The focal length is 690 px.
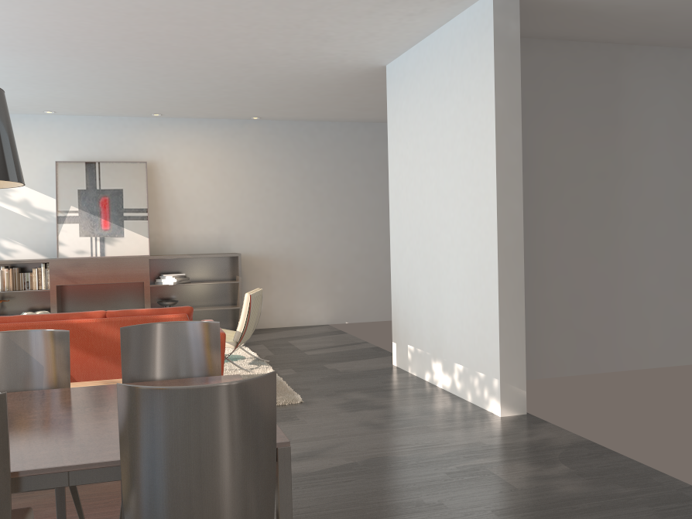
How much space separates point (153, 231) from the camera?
9.88 m

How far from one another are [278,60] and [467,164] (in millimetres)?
2467

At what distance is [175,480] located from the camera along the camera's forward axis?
1974 mm

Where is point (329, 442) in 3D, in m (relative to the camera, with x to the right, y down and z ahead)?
(-0.11, 1.22, 4.60)

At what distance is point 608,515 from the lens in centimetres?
333

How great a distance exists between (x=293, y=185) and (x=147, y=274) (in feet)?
8.60

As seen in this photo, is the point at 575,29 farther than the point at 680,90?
No

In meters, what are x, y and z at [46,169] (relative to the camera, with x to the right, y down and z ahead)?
(-4.15, -1.24, 9.44)

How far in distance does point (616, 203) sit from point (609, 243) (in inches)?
15.2

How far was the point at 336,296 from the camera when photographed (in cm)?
1071

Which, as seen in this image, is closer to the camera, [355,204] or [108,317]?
[108,317]

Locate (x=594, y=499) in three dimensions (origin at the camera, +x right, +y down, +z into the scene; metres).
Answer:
(1.27, 1.23, 3.53)

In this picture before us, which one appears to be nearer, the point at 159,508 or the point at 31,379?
the point at 159,508

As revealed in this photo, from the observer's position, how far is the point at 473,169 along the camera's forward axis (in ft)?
17.7

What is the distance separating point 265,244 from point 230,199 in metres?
0.85

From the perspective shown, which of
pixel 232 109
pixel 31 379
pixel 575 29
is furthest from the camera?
pixel 232 109

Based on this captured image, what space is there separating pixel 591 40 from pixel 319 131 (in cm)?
494

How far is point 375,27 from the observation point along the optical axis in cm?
584

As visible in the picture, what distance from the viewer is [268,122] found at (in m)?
10.3

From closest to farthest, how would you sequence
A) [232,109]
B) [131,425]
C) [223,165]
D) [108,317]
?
[131,425], [108,317], [232,109], [223,165]

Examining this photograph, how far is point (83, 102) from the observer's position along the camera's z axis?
865 cm

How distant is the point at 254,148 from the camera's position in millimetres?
10274

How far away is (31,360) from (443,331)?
366 cm
